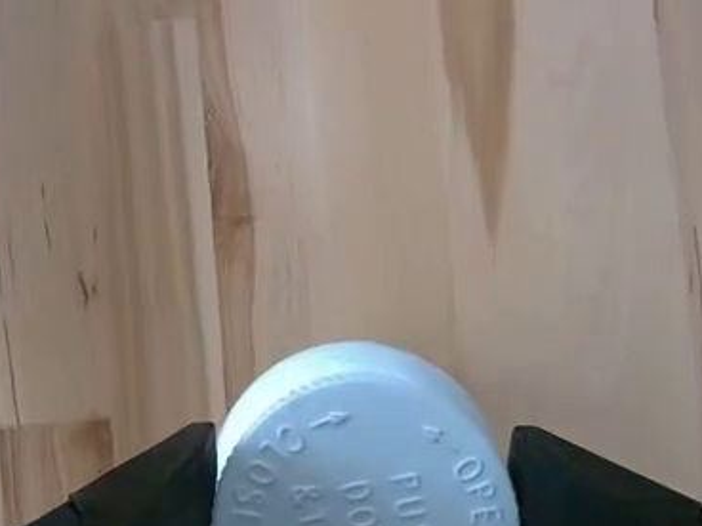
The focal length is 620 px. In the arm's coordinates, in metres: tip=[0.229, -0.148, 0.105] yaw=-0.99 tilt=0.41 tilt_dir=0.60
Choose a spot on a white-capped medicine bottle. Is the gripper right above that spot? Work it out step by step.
White-capped medicine bottle: pixel (361, 515)
Going straight down, the gripper lands at: (376, 456)
Offset right in the image ≈ -0.004 m
Offset up in the image ≈ -0.007 m
Image right, in the arm's axes = (cos(yaw), sin(yaw)) = (cos(-0.99), sin(-0.99)) = (0.549, -0.836)
Image up, in the arm's axes = (-sin(yaw), cos(yaw)) = (0.836, 0.549)
Move = offset right × image right + offset up × image up = -0.004 × (0.549, -0.836) + (-0.007) × (0.836, 0.549) = (-0.008, 0.000) m
Target = tip + move = (0.229, -0.148) + (-0.008, 0.000) = (0.221, -0.148) m
Distance to move = √((-0.008)² + 0.000²) = 0.008 m
Lined up (within 0.02 m)? 0.008 < 0.02, so yes
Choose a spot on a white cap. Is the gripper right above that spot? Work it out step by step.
White cap: pixel (275, 458)
Going straight down, the gripper lands at: (376, 456)
Offset right in the image ≈ -0.016 m
Offset up in the image ≈ 0.001 m
Image right, in the arm's axes = (cos(yaw), sin(yaw)) = (cos(-0.99), sin(-0.99)) = (0.549, -0.836)
Image up, in the arm's axes = (-sin(yaw), cos(yaw)) = (0.836, 0.549)
Move = offset right × image right + offset up × image up = -0.016 × (0.549, -0.836) + 0.001 × (0.836, 0.549) = (-0.008, 0.014) m
Target = tip + move = (0.229, -0.148) + (-0.008, 0.014) = (0.221, -0.134) m
Distance to move = √((-0.008)² + 0.014²) = 0.016 m
Lined up (within 0.02 m)? 0.016 < 0.02, so yes
